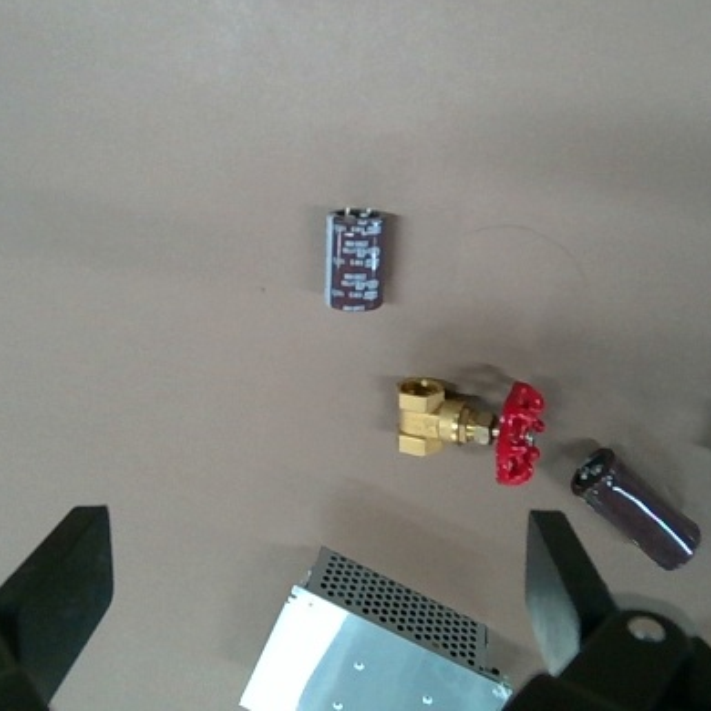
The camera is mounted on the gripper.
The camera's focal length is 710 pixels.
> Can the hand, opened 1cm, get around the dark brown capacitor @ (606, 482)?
No
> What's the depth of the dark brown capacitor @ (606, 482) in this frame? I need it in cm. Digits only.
34.6
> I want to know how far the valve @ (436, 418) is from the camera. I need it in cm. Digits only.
35.7
